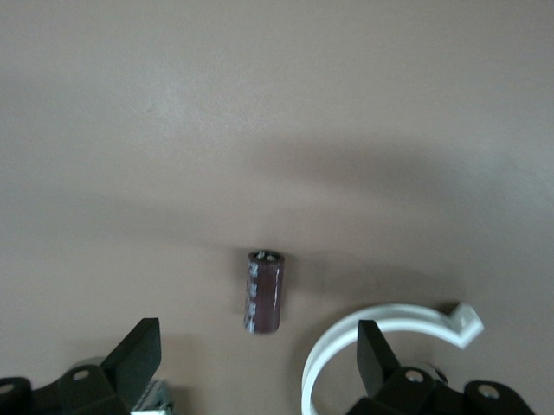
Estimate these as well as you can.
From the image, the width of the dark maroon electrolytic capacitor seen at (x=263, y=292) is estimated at 27 mm.
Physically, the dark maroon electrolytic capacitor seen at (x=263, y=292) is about 65 mm in length.
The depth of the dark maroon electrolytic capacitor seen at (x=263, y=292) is 255 mm.
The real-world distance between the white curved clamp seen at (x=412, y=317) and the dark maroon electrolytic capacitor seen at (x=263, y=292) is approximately 122 mm.
